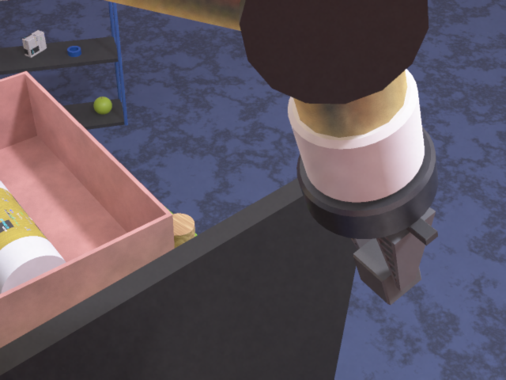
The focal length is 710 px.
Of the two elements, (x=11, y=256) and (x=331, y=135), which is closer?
(x=331, y=135)

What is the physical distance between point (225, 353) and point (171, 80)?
2.46 meters

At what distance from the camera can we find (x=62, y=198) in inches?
40.95

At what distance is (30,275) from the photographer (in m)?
0.84

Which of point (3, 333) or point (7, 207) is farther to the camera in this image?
point (7, 207)

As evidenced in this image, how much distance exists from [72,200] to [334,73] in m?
0.81

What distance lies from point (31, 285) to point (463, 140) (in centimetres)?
229.3

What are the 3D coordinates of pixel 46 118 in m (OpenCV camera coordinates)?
(-0.315, -0.109, 1.078)

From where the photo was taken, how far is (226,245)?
1.858 ft

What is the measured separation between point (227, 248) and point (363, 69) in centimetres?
30.3

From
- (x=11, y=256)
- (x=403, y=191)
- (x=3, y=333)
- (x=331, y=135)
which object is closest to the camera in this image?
(x=331, y=135)

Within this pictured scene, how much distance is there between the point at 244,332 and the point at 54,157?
1.868 feet

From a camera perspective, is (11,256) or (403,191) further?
(11,256)

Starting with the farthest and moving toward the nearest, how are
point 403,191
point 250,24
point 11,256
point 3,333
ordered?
point 11,256 > point 3,333 > point 403,191 > point 250,24

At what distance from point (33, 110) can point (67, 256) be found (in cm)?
28.6

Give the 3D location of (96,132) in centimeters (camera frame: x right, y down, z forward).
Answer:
(-60.4, -22.1, 272.3)

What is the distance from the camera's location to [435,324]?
2.08 m

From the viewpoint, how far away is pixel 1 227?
0.86m

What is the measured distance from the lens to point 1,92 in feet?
3.50

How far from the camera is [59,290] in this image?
2.611 feet

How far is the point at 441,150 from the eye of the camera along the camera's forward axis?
107.08 inches

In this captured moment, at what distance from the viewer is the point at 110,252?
0.82 m

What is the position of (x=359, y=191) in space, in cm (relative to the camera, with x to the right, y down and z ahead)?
(5.6, 0.1, 37.0)
